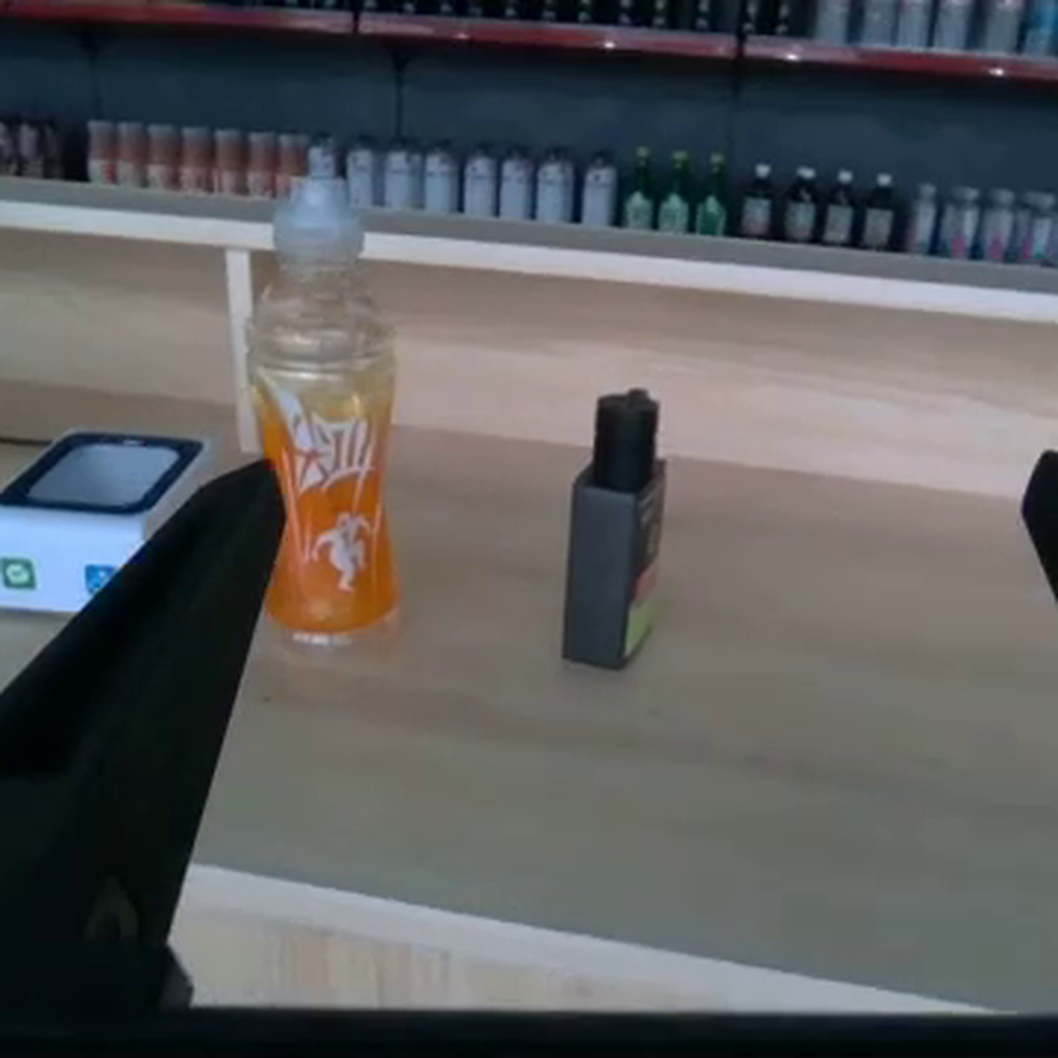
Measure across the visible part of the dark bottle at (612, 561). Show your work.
Real span ≈ 14.6 cm
Edge pixels: (605, 668), (625, 393)
Apparent span = √((625 − 605)² + (668 − 393)²) = 276 px
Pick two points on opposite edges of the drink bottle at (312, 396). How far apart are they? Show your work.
Real span ≈ 6.3 cm
Edge pixels: (251, 397), (392, 395)
Apparent span = √((392 − 251)² + (397 − 395)²) = 141 px
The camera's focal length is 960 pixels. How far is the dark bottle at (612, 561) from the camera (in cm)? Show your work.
Depth = focal length × real span ÷ apparent span = 960 × 14.6 ÷ 276 = 50.8 cm
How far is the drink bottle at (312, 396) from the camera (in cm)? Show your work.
Depth = focal length × real span ÷ apparent span = 960 × 6.3 ÷ 141 = 42.9 cm
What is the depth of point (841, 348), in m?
0.73
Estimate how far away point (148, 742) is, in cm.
8.5
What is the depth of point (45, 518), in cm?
49.6
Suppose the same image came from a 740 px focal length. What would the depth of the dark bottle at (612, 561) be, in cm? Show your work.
Depth = focal length × real span ÷ apparent span = 740 × 14.6 ÷ 276 = 39.1 cm
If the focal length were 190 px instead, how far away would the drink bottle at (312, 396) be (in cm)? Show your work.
Depth = focal length × real span ÷ apparent span = 190 × 6.3 ÷ 141 = 8.5 cm
